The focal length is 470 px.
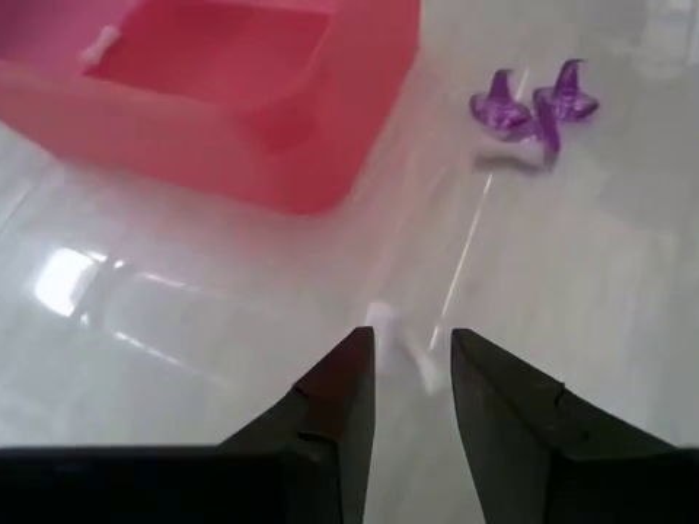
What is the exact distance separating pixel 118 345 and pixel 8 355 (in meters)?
0.048

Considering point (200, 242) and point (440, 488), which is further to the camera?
point (200, 242)

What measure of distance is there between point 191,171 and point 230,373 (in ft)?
0.247

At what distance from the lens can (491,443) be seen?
7.9 centimetres

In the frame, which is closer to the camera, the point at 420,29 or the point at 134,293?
the point at 134,293

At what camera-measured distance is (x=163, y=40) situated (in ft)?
0.808

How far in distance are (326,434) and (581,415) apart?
0.036 metres

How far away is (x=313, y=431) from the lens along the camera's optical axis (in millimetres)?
61

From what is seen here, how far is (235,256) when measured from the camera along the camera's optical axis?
182 millimetres

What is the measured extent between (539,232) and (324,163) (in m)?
0.077

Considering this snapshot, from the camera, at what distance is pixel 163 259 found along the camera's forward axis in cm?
18.9

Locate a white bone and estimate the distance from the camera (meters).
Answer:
(396,338), 0.154 meters

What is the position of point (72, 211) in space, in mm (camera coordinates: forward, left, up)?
(211, 121, 22)

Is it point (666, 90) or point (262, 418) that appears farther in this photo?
point (666, 90)

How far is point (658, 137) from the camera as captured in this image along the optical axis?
16.4 cm

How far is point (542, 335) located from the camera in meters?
0.145

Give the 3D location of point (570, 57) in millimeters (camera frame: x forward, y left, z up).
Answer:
(188, -90, 84)

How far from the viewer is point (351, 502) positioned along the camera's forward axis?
0.070 metres
